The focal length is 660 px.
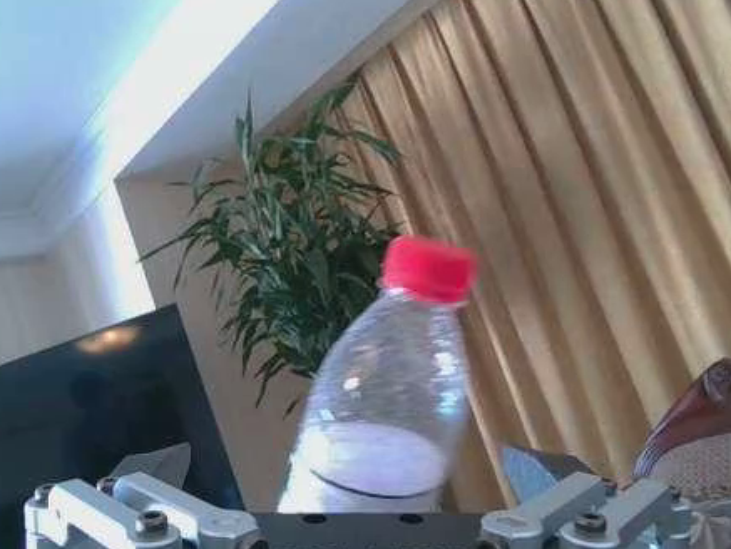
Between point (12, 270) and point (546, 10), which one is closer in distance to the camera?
point (546, 10)

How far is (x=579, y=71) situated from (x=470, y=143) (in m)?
0.453

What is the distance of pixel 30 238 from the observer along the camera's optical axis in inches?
125.99

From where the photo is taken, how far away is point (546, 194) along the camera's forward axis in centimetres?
236.2

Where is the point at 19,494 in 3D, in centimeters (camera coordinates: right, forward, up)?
(-115.2, 205.5, -73.3)

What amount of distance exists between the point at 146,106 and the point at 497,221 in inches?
54.89

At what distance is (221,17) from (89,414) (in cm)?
143.4

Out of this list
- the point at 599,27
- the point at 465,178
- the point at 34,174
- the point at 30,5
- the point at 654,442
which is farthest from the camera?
the point at 34,174

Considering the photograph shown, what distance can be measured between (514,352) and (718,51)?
1163 millimetres

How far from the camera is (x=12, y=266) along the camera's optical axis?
10.404ft

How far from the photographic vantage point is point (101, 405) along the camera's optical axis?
2271 mm

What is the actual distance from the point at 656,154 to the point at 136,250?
194.9cm

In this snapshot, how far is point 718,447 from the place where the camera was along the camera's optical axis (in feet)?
5.018

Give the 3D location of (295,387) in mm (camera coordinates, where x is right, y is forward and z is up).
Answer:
(-322, 2954, -516)

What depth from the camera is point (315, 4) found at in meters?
2.080

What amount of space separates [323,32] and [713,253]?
1.443m

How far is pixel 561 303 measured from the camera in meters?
2.380

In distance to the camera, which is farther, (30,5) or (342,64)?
(342,64)

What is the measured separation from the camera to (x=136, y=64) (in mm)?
2414

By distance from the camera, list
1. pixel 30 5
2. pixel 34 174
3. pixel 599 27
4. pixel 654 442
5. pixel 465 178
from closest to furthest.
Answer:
pixel 654 442 < pixel 30 5 < pixel 599 27 < pixel 465 178 < pixel 34 174

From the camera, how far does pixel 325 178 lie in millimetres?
2246

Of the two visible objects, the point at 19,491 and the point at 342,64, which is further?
the point at 342,64

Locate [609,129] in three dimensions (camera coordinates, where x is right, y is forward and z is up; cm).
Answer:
(78.6, 219.8, 46.6)
